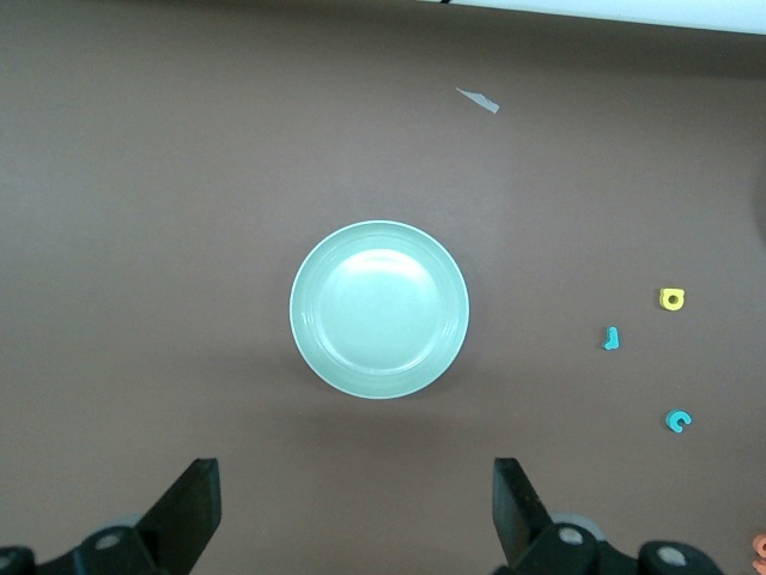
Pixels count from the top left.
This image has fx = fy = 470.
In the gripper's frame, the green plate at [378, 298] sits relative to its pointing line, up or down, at 23 millimeters up.
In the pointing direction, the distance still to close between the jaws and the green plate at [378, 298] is 369 millimeters.
